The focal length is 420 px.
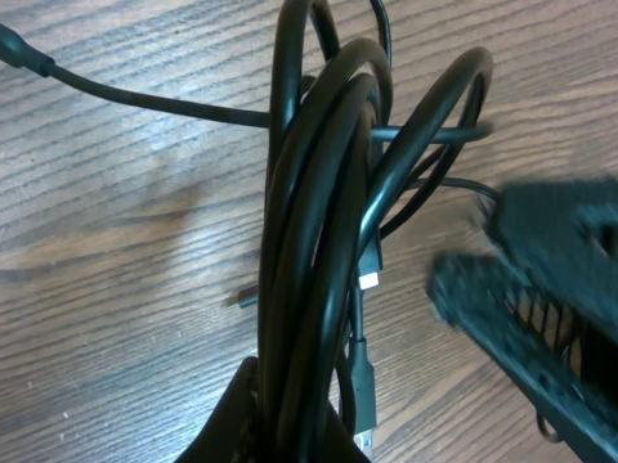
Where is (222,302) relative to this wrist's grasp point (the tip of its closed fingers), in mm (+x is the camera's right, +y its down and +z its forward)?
(-39, 4, 126)

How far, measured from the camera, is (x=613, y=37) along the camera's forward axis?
326mm

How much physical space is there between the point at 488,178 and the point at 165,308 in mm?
221

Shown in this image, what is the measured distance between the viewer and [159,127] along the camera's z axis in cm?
20.4

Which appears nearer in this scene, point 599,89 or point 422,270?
point 422,270

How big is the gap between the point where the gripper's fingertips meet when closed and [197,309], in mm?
132

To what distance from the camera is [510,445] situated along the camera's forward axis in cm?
30.8

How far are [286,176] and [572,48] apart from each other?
1.108 feet

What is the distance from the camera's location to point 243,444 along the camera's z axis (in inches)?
2.31

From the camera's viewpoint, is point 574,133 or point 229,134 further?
point 574,133

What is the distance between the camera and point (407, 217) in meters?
0.253

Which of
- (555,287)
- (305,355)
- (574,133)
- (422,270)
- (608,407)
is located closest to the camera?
(305,355)

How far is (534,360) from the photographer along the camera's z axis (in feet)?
0.381

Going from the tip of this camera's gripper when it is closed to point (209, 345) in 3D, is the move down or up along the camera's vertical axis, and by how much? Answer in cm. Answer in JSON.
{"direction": "down", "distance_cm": 2.7}

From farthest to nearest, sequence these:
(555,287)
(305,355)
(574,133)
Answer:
(574,133)
(555,287)
(305,355)

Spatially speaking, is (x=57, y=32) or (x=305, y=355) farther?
(x=57, y=32)

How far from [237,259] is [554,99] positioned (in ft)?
0.828

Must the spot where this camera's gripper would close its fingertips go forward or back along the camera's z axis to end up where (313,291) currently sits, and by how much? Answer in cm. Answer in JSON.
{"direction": "back", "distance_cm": 3.7}

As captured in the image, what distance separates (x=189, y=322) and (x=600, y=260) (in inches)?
7.16

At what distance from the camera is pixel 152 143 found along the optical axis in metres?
0.203

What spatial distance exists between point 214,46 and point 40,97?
87 millimetres

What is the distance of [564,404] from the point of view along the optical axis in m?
0.113

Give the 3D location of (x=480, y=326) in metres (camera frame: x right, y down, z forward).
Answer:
(0.048, 0.026, 0.119)

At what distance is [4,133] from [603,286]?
0.222 meters

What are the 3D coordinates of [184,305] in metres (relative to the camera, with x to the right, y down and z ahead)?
(-0.065, 0.038, 0.213)

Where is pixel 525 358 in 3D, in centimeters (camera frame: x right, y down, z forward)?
(5.8, 3.4, 11.6)

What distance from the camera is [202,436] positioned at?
60mm
